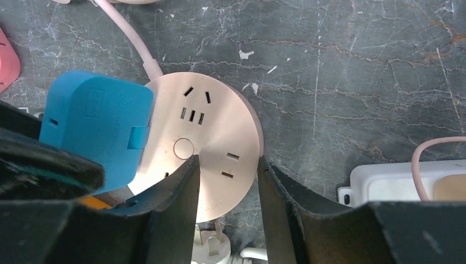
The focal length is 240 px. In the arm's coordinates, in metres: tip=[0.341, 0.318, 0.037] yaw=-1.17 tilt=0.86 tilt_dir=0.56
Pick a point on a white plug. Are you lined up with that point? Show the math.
White plug: at (211, 247)
Where the gripper would land if it went straight down: (229, 159)
Gap right in the image ≈ -0.018 m
Gap up in the image ≈ -0.068 m
Image right, in the arm's axes = (cos(yaw), sin(yaw)) = (cos(-1.17), sin(-1.17)) = (0.390, -0.921)
Image up, in the arm's axes = (-sin(yaw), cos(yaw)) = (0.921, 0.390)
Move = gap right * image right + gap up * image up = -0.018 * (0.390, -0.921) + (-0.068) * (0.921, 0.390) = (-0.070, -0.010) m
New position = tip + move = (0.341, 0.318) + (-0.070, -0.010) = (0.271, 0.308) m
Length of the move = sqrt((-0.070)^2 + (-0.010)^2) = 0.071 m
Lined up (within 0.02 m)? 0.071 >= 0.02, so no
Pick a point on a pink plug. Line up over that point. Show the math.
Pink plug: at (10, 65)
Where the gripper would land if it went straight down: (229, 159)
Gap right in the image ≈ -0.198 m
Gap up in the image ≈ 0.074 m
Image right, in the arm's axes = (cos(yaw), sin(yaw)) = (cos(-1.17), sin(-1.17)) = (0.390, -0.921)
Image up, in the arm's axes = (-sin(yaw), cos(yaw)) = (0.921, 0.390)
Move = gap right * image right + gap up * image up = -0.198 * (0.390, -0.921) + 0.074 * (0.921, 0.390) = (-0.009, 0.211) m
New position = tip + move = (0.341, 0.318) + (-0.009, 0.211) = (0.332, 0.529) m
Length of the move = sqrt((-0.009)^2 + 0.211^2) = 0.211 m
Already lined up (within 0.02 m)? 0.211 >= 0.02, so no
